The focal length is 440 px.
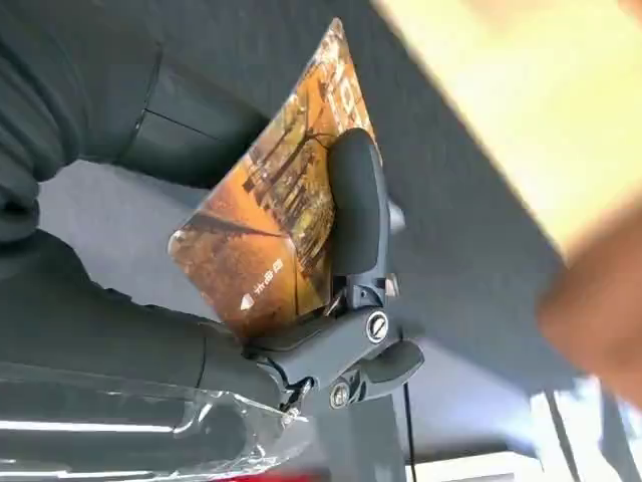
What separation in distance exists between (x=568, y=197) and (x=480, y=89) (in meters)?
0.16

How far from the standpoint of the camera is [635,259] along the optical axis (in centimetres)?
38.8

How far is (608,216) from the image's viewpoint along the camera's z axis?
1.336ft

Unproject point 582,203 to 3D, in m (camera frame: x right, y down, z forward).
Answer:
(0.242, -0.035, 0.391)

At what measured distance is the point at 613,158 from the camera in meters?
0.35

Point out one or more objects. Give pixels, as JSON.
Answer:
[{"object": "orange-brown card", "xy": [277, 216]}]

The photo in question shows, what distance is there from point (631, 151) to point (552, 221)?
3.66 inches

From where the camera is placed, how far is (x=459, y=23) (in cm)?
25.6

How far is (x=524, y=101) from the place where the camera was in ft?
0.99

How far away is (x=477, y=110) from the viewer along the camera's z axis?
1.003 feet

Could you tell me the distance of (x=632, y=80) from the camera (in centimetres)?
28.9

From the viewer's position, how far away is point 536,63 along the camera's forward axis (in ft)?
0.91

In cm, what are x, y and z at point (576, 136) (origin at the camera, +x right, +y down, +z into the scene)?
(19.8, -8.1, 32.7)

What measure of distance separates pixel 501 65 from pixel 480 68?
0.52 inches

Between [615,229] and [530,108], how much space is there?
0.18 m
